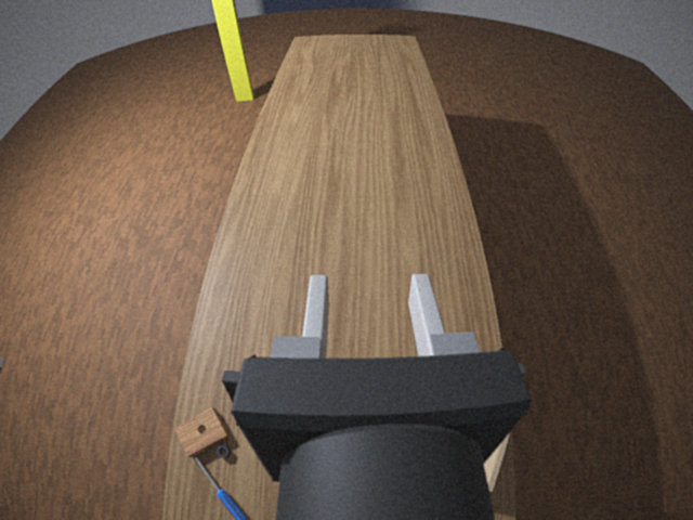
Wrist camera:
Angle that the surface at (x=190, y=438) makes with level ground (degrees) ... 0°
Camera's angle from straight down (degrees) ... 34°
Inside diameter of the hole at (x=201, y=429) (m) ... 0.015 m
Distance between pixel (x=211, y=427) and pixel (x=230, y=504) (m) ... 0.128 m
